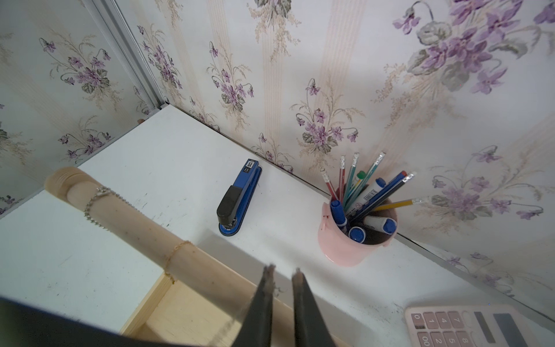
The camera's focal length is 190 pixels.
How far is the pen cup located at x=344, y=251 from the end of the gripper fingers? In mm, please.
221 mm
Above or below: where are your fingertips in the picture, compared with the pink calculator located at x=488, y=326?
above
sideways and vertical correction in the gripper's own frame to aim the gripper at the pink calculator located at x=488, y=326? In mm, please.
293 mm to the right, then 215 mm down
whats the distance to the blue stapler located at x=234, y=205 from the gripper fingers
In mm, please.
261 mm
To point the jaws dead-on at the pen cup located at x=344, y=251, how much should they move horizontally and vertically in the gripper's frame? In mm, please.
93 mm to the right, then 136 mm down
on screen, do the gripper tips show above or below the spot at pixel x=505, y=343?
above
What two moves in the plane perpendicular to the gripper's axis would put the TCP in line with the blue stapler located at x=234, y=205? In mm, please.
82 mm to the left, then 114 mm down
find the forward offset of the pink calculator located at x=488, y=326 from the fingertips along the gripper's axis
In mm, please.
94 mm
